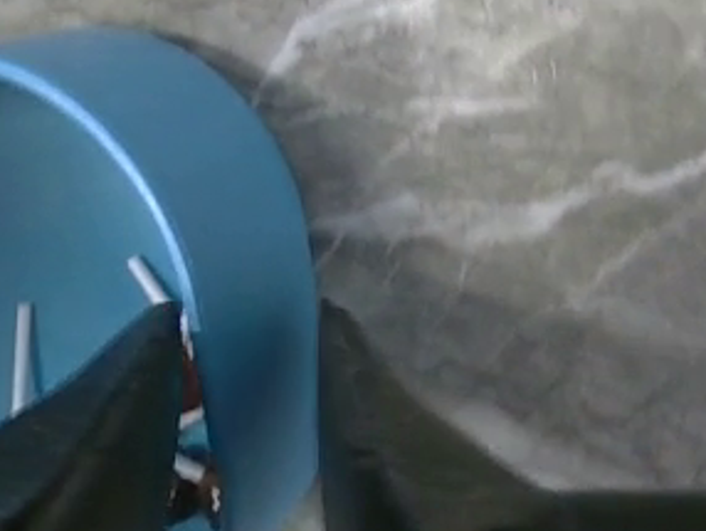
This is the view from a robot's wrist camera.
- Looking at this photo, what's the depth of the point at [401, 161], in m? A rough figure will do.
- The camera is 0.16 m from the point at [401, 161].
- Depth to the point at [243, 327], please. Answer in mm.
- It's roughly 136 mm from the lens.
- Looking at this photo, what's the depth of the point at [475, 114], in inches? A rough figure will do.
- About 6 in from the camera.
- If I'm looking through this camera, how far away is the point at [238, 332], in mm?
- It's about 135 mm away.
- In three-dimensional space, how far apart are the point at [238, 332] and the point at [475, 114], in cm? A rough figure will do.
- Roughly 5 cm.
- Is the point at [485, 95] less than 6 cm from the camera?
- no
